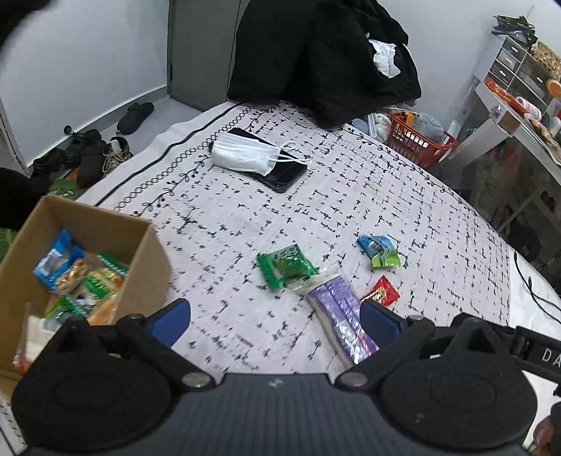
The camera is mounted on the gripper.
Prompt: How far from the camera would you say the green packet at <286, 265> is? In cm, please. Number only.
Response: 29.8

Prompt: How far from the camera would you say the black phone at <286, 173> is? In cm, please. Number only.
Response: 41.1

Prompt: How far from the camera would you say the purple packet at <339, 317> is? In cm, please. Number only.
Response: 26.3

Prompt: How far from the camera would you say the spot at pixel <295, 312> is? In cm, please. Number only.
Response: 29.2

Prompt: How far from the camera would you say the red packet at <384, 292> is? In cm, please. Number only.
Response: 30.2

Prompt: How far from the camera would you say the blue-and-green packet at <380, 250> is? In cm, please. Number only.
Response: 33.3

